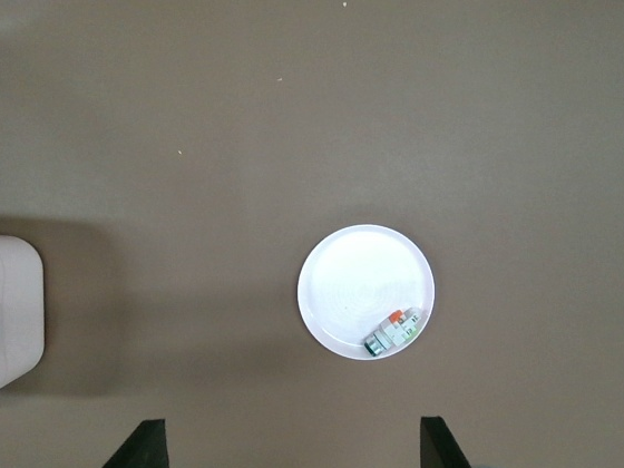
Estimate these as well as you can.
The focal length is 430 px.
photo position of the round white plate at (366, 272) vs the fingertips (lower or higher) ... higher
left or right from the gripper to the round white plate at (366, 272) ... right
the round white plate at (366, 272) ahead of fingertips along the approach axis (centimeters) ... 43
